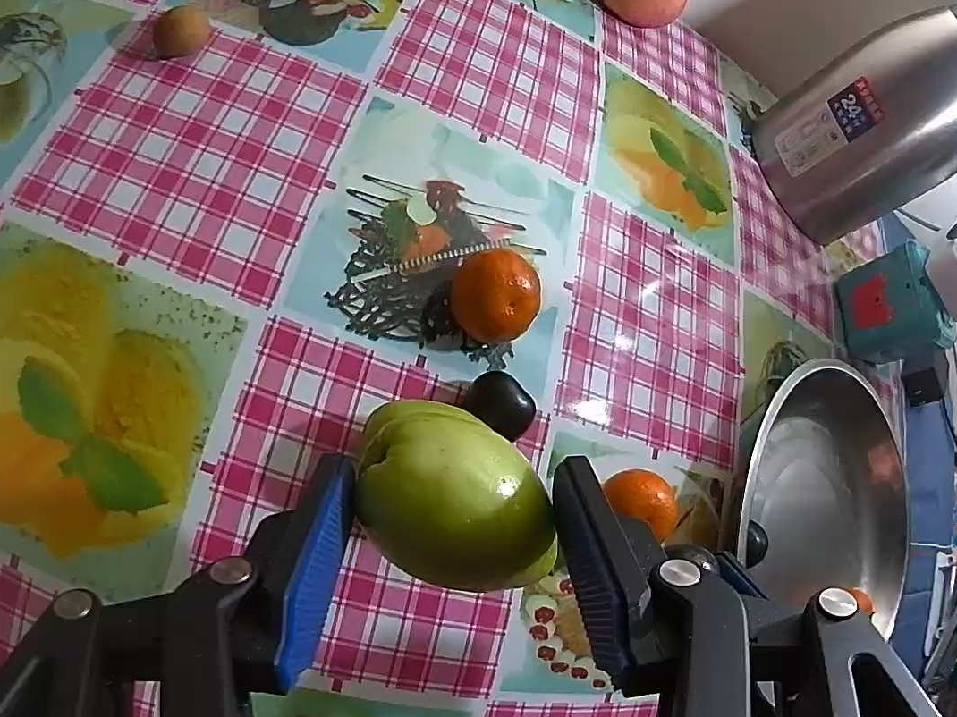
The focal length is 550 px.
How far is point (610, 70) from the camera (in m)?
0.329
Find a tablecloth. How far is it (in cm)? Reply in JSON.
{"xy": [189, 158], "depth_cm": 20.4}
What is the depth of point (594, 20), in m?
0.346
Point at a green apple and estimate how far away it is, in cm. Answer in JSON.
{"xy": [453, 514], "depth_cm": 10.6}
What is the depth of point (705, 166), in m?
0.335
